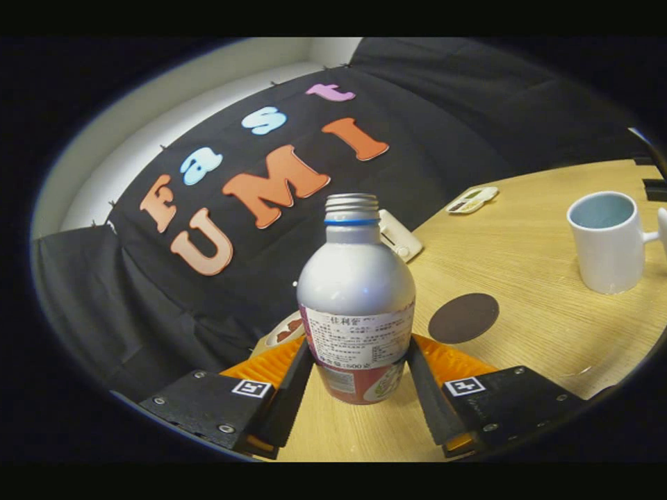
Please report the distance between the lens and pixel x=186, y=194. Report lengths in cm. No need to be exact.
around 73 cm

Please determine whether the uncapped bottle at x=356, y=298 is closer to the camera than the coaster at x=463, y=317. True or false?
true

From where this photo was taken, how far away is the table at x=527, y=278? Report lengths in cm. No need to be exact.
around 17 cm

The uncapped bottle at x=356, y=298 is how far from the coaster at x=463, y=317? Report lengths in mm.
around 173 mm

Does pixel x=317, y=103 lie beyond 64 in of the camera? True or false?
false

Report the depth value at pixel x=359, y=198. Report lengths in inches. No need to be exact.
around 4 in

